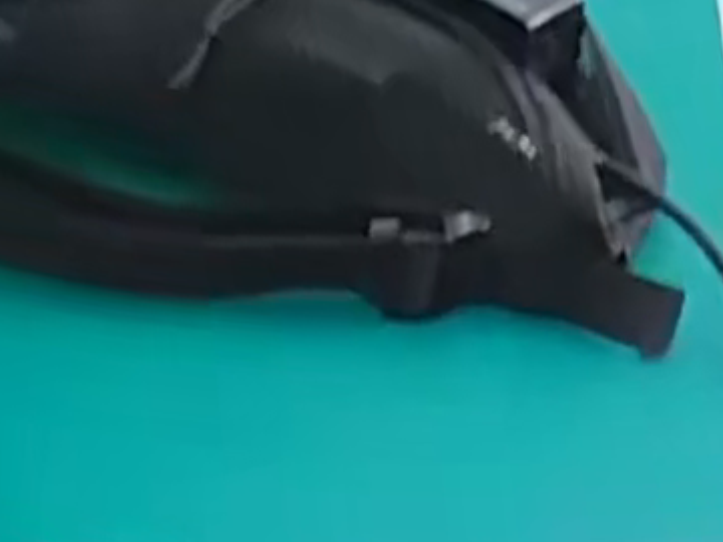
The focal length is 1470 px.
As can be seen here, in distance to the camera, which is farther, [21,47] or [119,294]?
[21,47]

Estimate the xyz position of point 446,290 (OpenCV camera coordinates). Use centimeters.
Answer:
(2.8, 0.6, 47.5)

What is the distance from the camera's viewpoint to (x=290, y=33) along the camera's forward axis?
1.696 ft

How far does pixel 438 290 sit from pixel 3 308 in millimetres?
147

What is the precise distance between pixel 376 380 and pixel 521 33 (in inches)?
5.00

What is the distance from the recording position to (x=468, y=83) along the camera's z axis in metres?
0.496

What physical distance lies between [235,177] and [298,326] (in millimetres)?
56

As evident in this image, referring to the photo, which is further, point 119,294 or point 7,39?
point 7,39

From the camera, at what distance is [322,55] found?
0.504 metres

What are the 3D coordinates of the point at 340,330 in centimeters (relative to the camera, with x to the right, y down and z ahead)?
(-0.7, 2.0, 48.7)

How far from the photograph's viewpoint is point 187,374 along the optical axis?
19.87 inches

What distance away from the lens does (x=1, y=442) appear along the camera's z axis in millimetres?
533

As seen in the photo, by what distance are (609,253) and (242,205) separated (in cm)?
12.2

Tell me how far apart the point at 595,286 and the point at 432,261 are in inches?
2.09

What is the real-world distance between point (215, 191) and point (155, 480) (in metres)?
0.112

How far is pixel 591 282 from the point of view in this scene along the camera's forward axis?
472 mm

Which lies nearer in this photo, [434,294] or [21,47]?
[434,294]

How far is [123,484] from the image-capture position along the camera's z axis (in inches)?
21.21

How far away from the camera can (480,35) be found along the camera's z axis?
0.495 metres

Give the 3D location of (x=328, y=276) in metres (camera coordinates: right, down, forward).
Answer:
(-0.011, 0.002, 0.476)

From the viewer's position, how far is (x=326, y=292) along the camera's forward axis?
1.576ft
